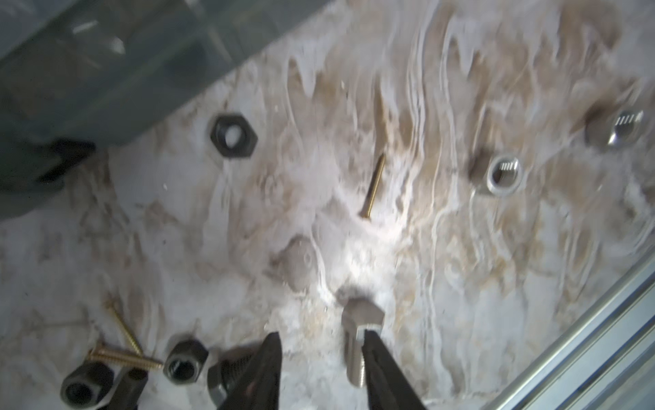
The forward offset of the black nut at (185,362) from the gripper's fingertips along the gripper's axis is 29 mm.
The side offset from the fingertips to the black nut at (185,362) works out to 84 mm left.
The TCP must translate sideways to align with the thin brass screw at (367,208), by 29 mm right.
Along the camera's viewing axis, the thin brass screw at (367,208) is 146 mm out.
